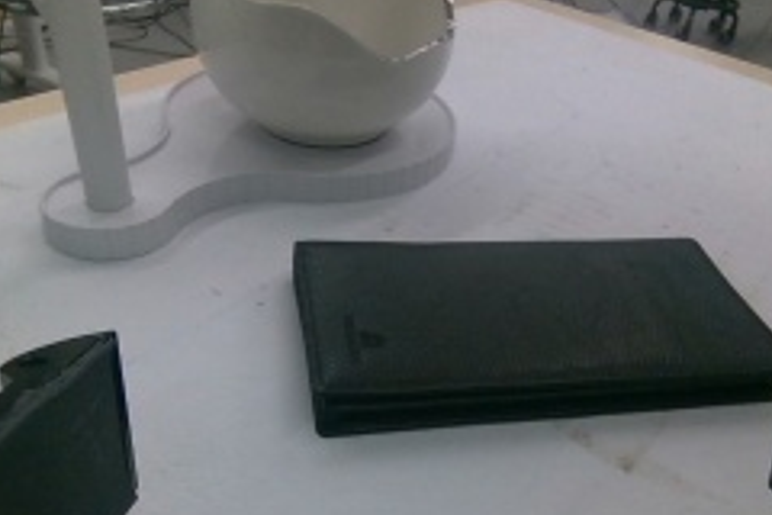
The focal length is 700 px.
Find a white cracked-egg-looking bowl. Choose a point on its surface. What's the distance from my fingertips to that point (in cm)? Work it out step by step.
Where the fingertips would meet: at (449, 397), depth ~ 11.4 cm
White cracked-egg-looking bowl: at (329, 46), depth ~ 31.2 cm
Forward = object depth - fingertip depth = 31.2 - 11.4 = 19.8 cm
Right of the fingertips ~ -3.6 cm
Down from the fingertips ~ -14.4 cm
Straight-line distance = sqrt(forward**2 + right**2 + down**2) = sqrt(19.8**2 + (-3.6)**2 + (-14.4)**2) = 24.7 cm
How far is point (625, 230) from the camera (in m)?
0.37
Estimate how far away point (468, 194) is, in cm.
37.8
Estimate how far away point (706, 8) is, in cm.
284.4
